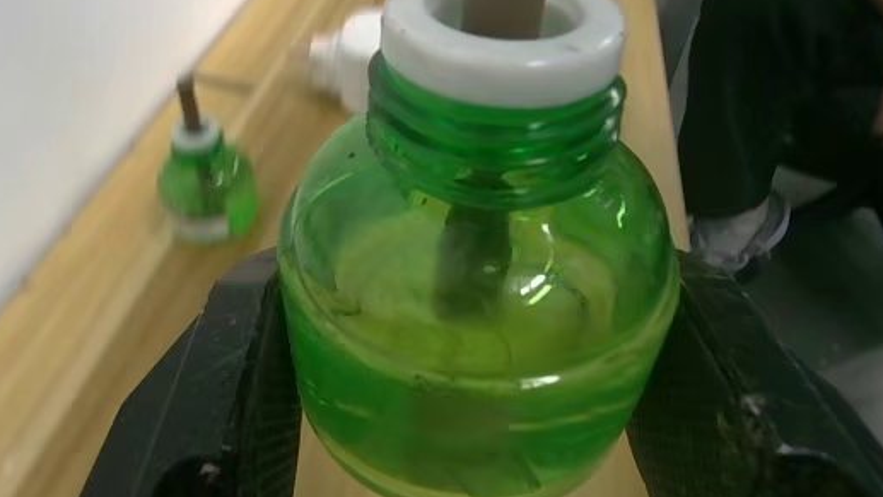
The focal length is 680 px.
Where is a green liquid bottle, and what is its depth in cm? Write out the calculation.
Position in the image: (477, 410)
Edge pixels: (283, 274), (663, 209)
Size in pixels = sqrt((663 - 283)^2 + (274 - 209)^2) = 386 px
True size ≈ 4.1 cm
Depth = focal length * true size / size in pixels = 680 * 4.1 / 386 = 7.2 cm
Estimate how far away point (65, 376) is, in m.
0.26
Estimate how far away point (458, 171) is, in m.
0.06
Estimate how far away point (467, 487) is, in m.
0.07
